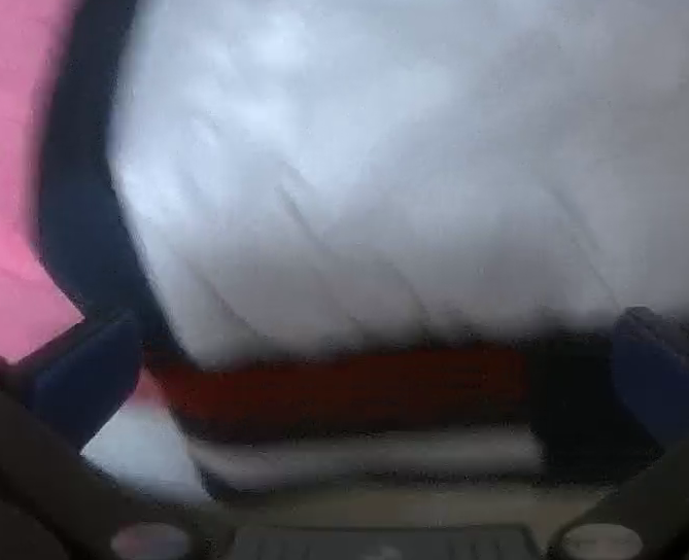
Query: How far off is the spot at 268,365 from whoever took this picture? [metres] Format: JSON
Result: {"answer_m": 0.162}
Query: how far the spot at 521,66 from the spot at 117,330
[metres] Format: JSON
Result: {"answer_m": 0.134}
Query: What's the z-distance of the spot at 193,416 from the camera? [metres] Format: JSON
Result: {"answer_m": 0.168}
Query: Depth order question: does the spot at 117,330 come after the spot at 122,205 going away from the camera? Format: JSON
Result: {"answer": false}
